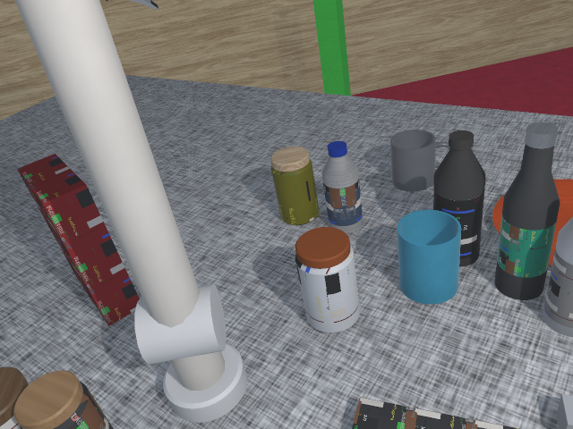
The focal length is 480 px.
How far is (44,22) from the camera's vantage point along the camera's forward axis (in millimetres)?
337

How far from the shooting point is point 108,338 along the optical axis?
69.0cm

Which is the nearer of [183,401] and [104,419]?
[104,419]

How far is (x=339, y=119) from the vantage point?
1.180 meters

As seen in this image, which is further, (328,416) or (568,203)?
(568,203)

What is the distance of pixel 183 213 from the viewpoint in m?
0.939

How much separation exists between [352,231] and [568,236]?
0.345 m

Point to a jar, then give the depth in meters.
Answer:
(328, 279), 0.571 meters

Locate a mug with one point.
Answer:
[429, 263]

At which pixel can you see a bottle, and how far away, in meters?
(529, 218), 0.553 meters

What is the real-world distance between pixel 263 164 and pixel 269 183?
90mm

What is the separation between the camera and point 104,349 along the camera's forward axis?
0.673 metres

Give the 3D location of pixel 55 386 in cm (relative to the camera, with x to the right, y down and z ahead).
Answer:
(-21.8, 16.2, 45.1)

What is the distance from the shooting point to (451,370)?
1.827ft

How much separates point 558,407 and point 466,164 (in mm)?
294

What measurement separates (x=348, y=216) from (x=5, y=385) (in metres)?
0.516

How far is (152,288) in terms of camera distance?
46.4 centimetres

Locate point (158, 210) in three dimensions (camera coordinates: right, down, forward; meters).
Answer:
(-0.115, -0.004, 0.434)

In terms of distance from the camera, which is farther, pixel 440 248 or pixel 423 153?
pixel 423 153

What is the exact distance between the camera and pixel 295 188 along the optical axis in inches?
31.17
